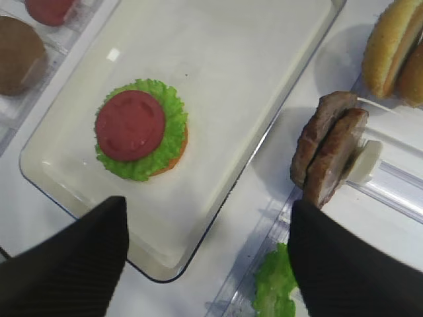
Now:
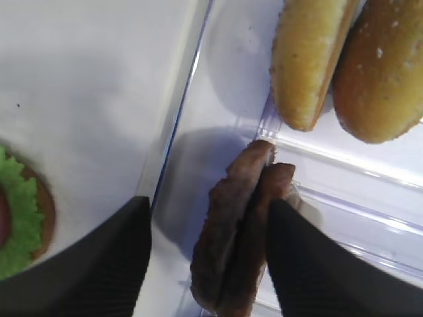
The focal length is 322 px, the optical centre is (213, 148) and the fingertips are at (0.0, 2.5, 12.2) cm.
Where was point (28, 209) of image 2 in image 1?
[177, 131]
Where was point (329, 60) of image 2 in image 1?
[401, 40]
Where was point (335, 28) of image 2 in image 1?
[406, 24]
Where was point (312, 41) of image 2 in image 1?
[393, 29]
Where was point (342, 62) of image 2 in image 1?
[407, 58]
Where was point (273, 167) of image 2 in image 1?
[353, 109]
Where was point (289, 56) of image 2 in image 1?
[379, 37]
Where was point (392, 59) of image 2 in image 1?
out of view
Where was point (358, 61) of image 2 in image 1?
[417, 53]
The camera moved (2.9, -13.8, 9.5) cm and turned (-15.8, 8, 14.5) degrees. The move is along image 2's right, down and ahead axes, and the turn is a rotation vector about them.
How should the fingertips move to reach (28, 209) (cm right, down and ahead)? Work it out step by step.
Same point in image 1: (177, 131)
Lens distortion: small
Corrected for the turn = (177, 131) rotated by (15.8, -8, -14.5) degrees = (112, 54)
Shift in y = 54 - 209 = -155 px
Pixels from centre = 54 - 148 = -94 px
Depth = (focal length * move down - pixels from centre * move ahead) / shift = (322 * (-13.8) - (-94) * 9.5) / (-155) = (-4443.6 - (-893)) / (-155) = -3550.6 / (-155) = 22.9 cm
Right of the camera: about -13.0 cm
Down from the camera: about 4.3 cm
From the fingertips = (right, down, depth) - fingertips = (-13.0, 4.3, 22.9) - (0.0, 2.5, 12.2) = (-13.0, 1.8, 10.7) cm
Would closing now pinch that exact spot? no
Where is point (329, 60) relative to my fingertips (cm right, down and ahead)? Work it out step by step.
Same point in image 1: (401, 40)
Lens distortion: small
Corrected for the turn = (401, 40) rotated by (15.8, -8, -14.5) degrees = (323, -104)
Shift in y = -104 - 60 = -164 px
Pixels from centre = -104 - 148 = -252 px
Depth = (focal length * move down - pixels from centre * move ahead) / shift = (322 * (-13.8) - (-252) * 9.5) / (-164) = (-4443.6 - (-2394)) / (-164) = -2049.6 / (-164) = 12.5 cm
Right of the camera = (x - centre x) * depth / focal length = (329 - 213) * 12.5 / 322 = 4.5 cm
Down from the camera = (y - centre y) * depth / focal length = (60 - 148) * 12.5 / 322 = -3.4 cm
From the fingertips = (right, down, depth) - fingertips = (4.5, -3.4, 12.5) - (0.0, 2.5, 12.2) = (4.5, -5.9, 0.3) cm
Would closing now pinch that exact spot? no
